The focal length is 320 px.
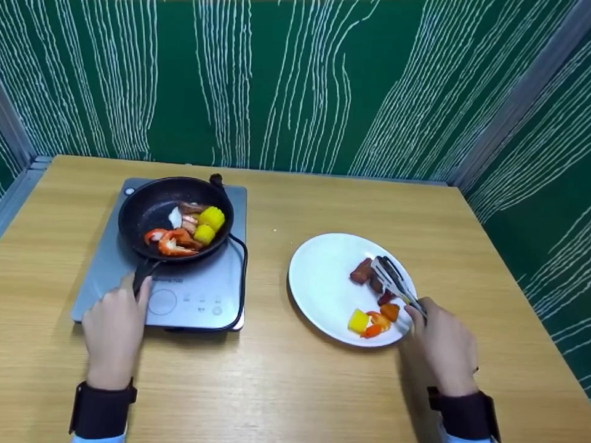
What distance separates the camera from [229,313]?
0.534 m

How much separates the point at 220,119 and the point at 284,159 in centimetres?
21.3

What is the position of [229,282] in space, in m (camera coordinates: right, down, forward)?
(-0.118, 0.110, 0.575)

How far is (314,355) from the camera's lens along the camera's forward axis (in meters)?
0.572

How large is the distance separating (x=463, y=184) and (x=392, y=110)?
35.4 centimetres

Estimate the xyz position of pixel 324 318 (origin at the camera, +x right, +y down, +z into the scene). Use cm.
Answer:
(5.1, 17.6, 60.1)

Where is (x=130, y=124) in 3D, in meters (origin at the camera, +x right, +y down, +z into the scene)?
(-0.408, -0.240, 0.759)

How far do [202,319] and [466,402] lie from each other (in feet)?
1.277

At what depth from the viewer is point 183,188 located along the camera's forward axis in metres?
0.654

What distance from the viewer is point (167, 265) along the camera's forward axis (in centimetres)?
57.1

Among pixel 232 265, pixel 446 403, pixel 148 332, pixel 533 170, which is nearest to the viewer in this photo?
pixel 446 403

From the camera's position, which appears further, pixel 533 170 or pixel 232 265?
pixel 533 170

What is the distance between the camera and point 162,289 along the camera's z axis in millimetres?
537

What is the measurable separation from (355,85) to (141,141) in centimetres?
57.7

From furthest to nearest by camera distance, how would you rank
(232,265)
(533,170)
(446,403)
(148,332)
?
(533,170)
(232,265)
(148,332)
(446,403)

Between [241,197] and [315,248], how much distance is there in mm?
199

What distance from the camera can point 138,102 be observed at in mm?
717

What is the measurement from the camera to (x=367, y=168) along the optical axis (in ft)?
3.181

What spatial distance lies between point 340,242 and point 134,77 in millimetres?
577

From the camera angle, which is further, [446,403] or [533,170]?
[533,170]

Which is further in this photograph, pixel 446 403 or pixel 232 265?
pixel 232 265

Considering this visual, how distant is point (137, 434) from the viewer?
0.431 m

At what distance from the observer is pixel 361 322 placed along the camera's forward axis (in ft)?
1.987
